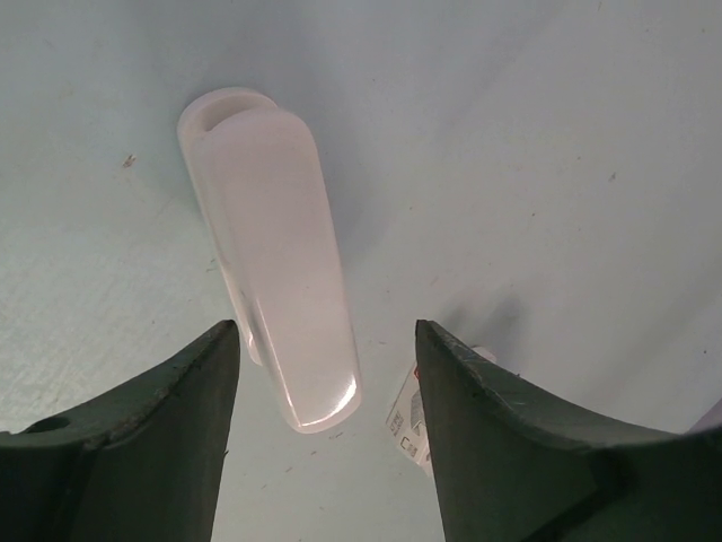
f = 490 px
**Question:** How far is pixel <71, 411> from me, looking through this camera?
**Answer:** about 3.1in

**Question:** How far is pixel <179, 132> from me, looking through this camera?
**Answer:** about 5.2in

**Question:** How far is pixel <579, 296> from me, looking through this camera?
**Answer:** about 12.0in

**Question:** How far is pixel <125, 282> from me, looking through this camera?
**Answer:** about 5.8in

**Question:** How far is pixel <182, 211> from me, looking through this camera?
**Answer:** about 5.7in

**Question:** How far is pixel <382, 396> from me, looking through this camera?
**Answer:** about 10.1in

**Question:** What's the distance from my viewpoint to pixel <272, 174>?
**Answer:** about 4.4in

